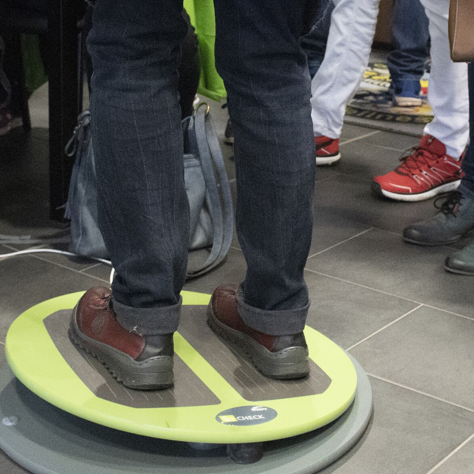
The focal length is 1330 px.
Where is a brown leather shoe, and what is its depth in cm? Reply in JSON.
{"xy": [120, 344], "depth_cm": 209.4}
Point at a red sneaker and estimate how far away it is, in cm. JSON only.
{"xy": [420, 173], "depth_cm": 321.2}
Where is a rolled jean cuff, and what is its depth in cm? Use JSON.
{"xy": [148, 318], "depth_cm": 205.8}
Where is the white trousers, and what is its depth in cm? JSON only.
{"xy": [441, 62], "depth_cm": 310.9}
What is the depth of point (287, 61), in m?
2.001
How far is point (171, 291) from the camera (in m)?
2.055
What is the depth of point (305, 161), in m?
2.044
